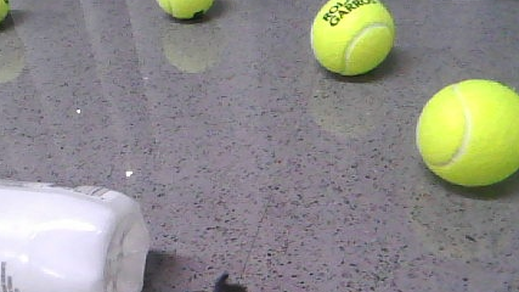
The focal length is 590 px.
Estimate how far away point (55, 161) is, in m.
0.449
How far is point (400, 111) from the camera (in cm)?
45.4
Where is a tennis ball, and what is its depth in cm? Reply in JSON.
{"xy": [474, 125], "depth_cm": 34.7}
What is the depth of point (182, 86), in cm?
52.2
